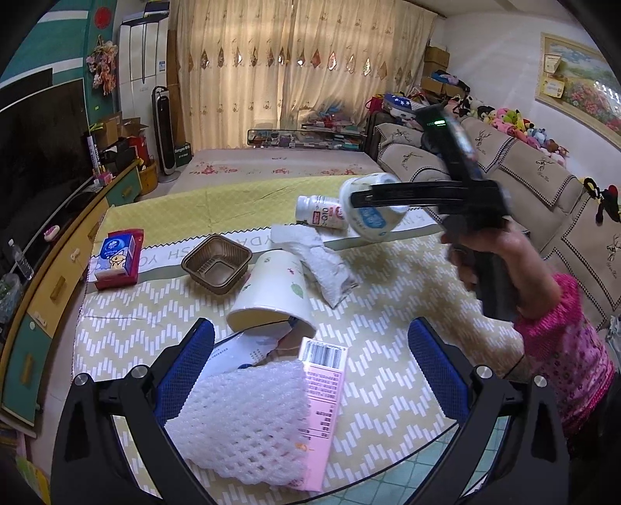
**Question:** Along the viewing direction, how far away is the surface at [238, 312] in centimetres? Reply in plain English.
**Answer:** The depth of the surface at [238, 312] is 19.4 centimetres.

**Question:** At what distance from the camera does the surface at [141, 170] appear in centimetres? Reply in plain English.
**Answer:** Looking through the camera, the surface at [141, 170] is about 166.6 centimetres away.

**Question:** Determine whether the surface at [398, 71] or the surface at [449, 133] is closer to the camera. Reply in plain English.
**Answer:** When the surface at [398, 71] and the surface at [449, 133] are compared by distance to the camera, the closer is the surface at [449, 133].

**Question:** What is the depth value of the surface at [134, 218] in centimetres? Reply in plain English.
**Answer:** The distance from the camera to the surface at [134, 218] is 33.1 centimetres.

